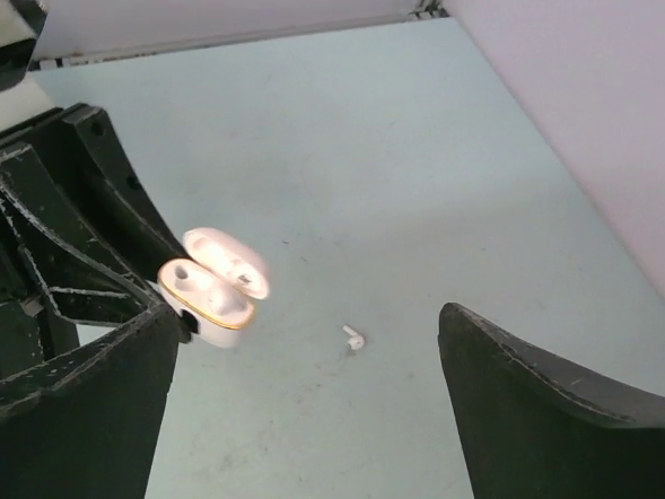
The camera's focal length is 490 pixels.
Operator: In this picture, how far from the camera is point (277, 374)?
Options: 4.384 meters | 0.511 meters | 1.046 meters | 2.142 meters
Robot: 0.511 meters
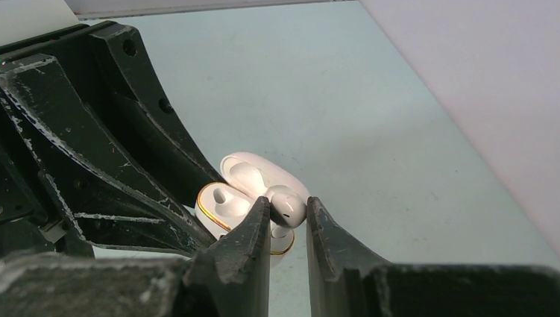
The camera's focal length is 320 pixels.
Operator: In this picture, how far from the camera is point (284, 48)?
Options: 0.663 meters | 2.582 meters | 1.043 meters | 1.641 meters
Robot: 0.663 meters
